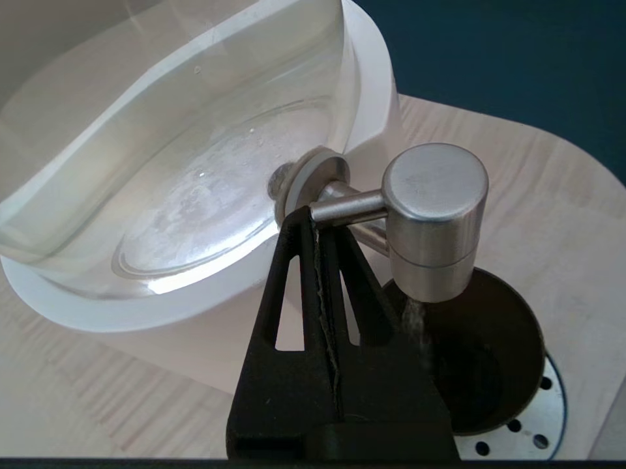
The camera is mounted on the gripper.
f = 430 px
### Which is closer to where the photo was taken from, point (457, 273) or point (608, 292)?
The closer one is point (457, 273).

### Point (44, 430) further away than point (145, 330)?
yes

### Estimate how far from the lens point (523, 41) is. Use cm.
Point (523, 41) sits about 85.2 centimeters away.

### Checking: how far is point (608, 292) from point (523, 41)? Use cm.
Best guess: 69.1 centimeters.

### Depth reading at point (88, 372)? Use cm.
Maybe 41.7 centimeters.

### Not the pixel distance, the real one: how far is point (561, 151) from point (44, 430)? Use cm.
Just about 55.9 centimeters.

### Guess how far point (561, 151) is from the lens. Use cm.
Roughly 39.9 centimeters from the viewpoint.

